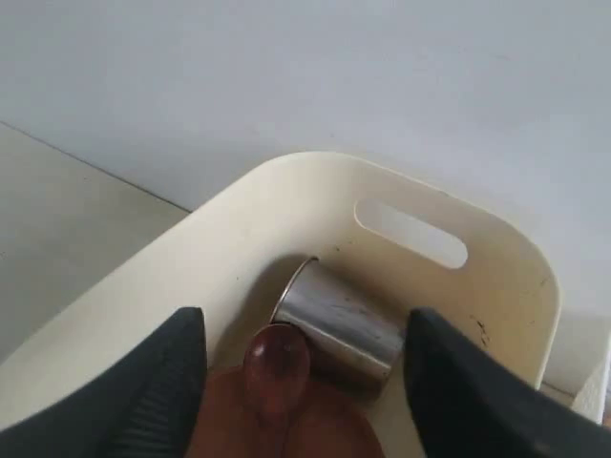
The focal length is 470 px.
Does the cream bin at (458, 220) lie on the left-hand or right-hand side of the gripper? right
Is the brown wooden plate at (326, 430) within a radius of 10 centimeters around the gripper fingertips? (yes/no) No
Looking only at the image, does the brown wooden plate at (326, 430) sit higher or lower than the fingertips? Lower
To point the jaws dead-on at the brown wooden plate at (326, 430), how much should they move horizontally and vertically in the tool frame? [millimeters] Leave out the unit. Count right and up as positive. (+13, -146)
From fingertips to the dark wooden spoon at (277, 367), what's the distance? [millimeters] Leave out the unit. 179
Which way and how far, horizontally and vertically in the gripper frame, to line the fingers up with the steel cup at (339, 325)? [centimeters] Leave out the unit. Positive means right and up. (+2.3, -10.0)
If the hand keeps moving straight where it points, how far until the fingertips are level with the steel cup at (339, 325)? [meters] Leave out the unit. 0.153
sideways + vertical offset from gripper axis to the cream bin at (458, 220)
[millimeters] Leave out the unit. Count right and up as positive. (+89, -27)
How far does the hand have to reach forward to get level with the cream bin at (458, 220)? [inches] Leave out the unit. 5.9
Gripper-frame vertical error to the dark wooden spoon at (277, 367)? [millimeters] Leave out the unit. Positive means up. -117
